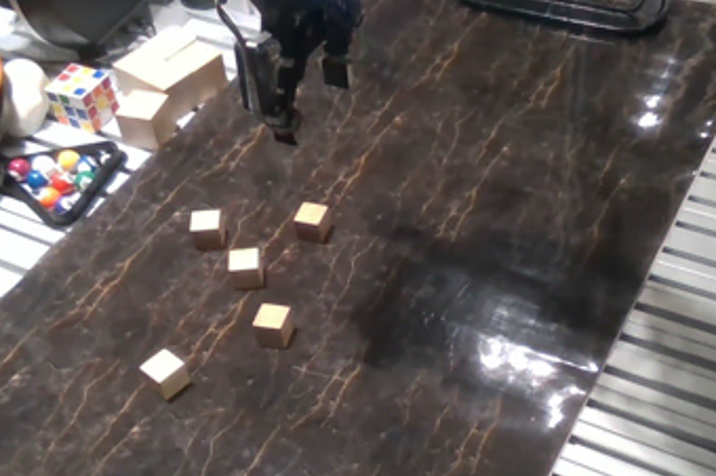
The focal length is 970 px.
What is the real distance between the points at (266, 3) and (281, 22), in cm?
1.8
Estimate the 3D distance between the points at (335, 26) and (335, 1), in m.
0.038
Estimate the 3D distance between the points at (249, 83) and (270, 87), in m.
0.016
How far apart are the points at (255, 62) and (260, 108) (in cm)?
4.1
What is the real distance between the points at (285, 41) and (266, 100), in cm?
4.8
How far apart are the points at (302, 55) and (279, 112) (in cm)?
4.9
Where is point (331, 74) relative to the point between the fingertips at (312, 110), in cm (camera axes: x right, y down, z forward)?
1.4, -3.6, 2.0
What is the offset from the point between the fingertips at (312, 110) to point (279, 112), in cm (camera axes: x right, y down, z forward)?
-1.9, 1.4, -6.0
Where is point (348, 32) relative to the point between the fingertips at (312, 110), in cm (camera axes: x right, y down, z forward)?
3.2, -6.4, -1.2
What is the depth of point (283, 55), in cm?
76.7
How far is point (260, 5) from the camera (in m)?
0.730
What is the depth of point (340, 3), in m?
0.819
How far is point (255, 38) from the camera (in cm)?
73.2
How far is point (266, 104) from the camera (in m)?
0.749
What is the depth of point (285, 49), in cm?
75.3
